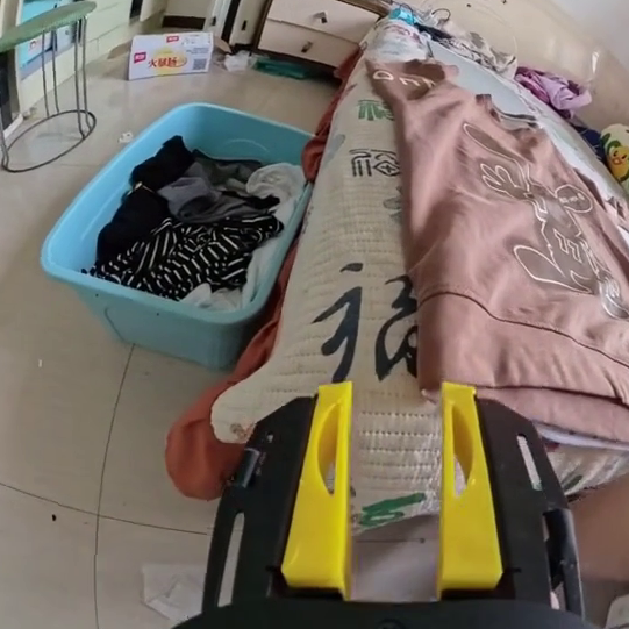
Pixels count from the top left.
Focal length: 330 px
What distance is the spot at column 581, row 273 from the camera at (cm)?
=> 35.4
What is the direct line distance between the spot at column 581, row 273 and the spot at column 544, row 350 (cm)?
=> 22.8
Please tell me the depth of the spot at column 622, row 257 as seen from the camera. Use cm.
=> 45.4
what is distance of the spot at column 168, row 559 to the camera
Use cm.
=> 47.0
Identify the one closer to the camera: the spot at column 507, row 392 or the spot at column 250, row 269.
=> spot at column 507, row 392
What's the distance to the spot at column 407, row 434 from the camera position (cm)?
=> 20.2
